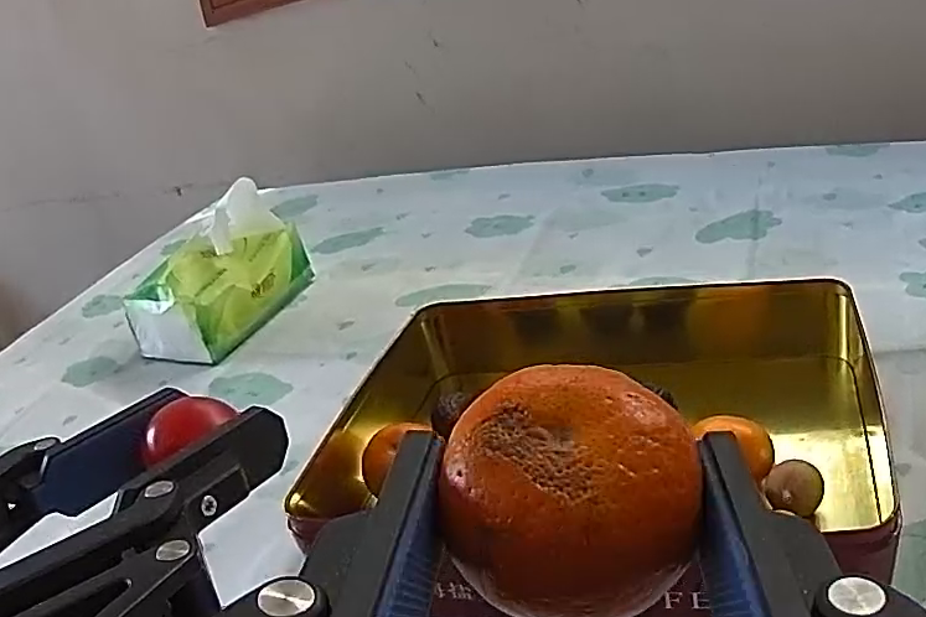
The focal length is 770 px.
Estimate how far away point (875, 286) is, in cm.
45.1
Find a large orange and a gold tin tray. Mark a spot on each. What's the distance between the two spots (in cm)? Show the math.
Large orange: at (569, 502), depth ~ 9.8 cm
Gold tin tray: at (769, 352), depth ~ 39.5 cm
Gap across the image ~ 10.8 cm
Depth gap = 39.5 - 9.8 = 29.7 cm
Straight-line distance = sqrt(gap across the image**2 + depth gap**2) = sqrt(10.8**2 + 29.7**2) = 31.6 cm
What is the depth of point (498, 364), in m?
0.43
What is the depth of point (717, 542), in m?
0.10
